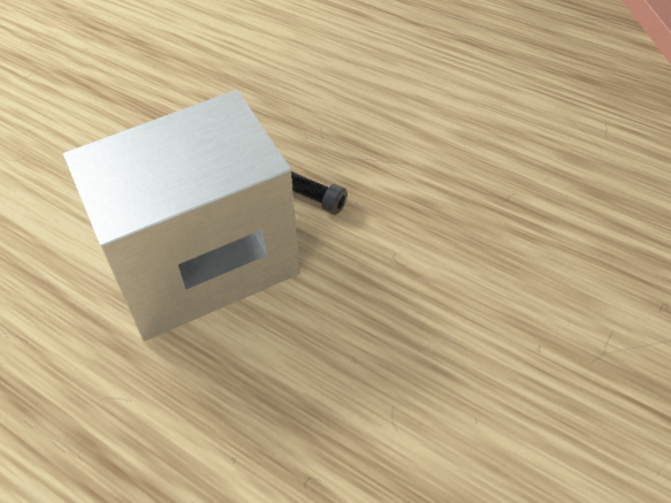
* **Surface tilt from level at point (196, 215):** 90°
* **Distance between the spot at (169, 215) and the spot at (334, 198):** 8.9 cm
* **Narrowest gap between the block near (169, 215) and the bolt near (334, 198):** 1.1 cm
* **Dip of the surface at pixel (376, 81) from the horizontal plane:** 0°
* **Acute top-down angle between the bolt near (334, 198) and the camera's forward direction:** 58°
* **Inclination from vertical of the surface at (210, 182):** 90°
